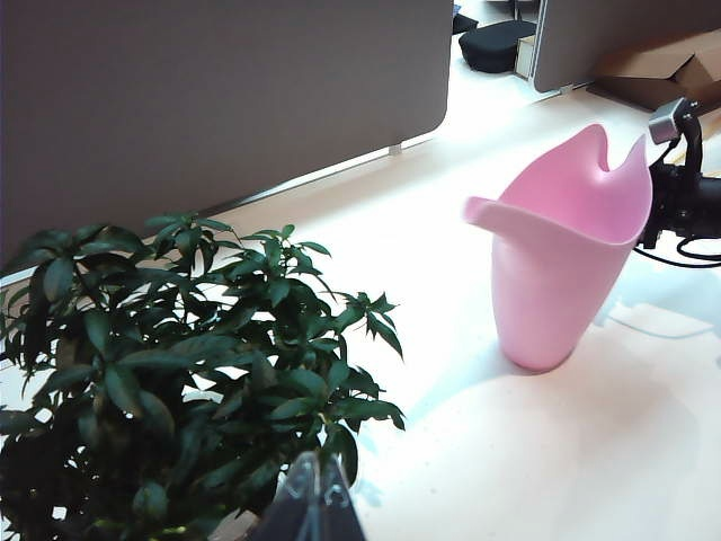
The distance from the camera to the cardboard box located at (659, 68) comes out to 936 millimeters.
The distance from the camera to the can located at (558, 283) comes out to 433 millimeters.
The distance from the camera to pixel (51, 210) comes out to 673 millimeters.
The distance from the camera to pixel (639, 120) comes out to 942 millimeters.
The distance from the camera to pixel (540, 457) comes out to 481 millimeters.
